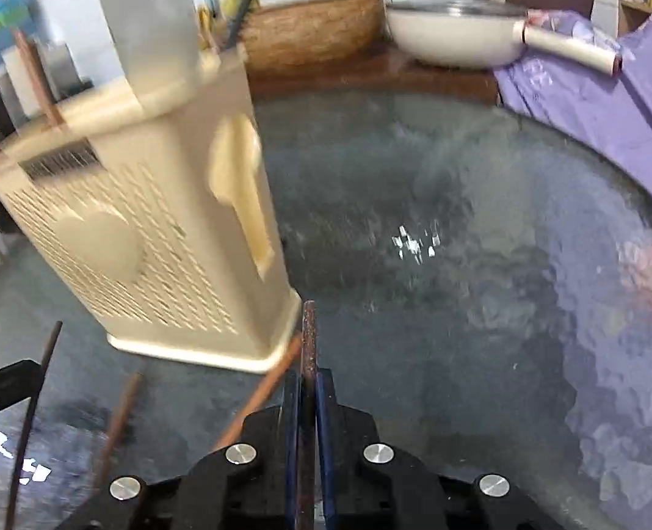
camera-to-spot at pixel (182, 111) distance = 0.105 metres
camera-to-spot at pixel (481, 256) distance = 0.250 metres
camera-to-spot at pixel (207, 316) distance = 0.179 metres
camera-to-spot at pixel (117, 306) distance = 0.194 metres
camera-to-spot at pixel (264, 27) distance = 0.593 metres
